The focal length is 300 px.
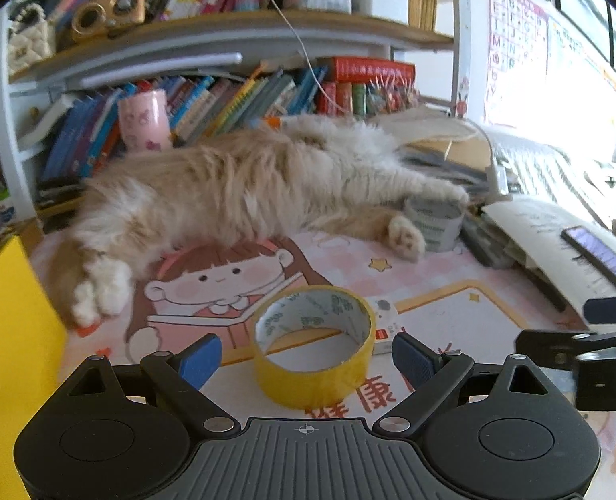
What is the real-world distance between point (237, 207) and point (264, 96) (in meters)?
0.309

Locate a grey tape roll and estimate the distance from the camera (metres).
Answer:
(437, 225), 0.327 metres

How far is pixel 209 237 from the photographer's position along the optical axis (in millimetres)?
345

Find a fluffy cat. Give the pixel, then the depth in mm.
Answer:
[243, 189], 336 mm

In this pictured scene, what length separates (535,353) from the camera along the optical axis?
0.359 feet

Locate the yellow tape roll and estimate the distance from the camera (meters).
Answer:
(314, 345), 0.228 meters

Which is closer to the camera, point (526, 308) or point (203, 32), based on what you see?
point (526, 308)

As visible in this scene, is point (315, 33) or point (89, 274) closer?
point (89, 274)

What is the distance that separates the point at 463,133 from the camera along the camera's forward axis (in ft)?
1.434

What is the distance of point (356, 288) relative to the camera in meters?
0.287

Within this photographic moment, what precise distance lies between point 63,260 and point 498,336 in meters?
0.472

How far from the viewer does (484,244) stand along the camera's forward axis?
0.334 m

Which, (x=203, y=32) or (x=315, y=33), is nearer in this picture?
(x=203, y=32)

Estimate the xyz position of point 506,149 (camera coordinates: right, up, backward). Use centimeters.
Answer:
(65.7, 34.1, -79.6)

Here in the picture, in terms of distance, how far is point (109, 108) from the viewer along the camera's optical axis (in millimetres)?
425

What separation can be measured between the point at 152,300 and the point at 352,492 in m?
0.283

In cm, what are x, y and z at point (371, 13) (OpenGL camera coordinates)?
(11.4, 43.2, -40.8)

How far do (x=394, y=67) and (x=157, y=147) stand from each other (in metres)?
0.532

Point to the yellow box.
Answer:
(18,349)

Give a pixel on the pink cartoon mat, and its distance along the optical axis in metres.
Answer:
[447,321], 0.245 metres

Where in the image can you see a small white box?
[385,323]

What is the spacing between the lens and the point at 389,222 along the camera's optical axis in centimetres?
35.2

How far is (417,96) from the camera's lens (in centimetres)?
58.7
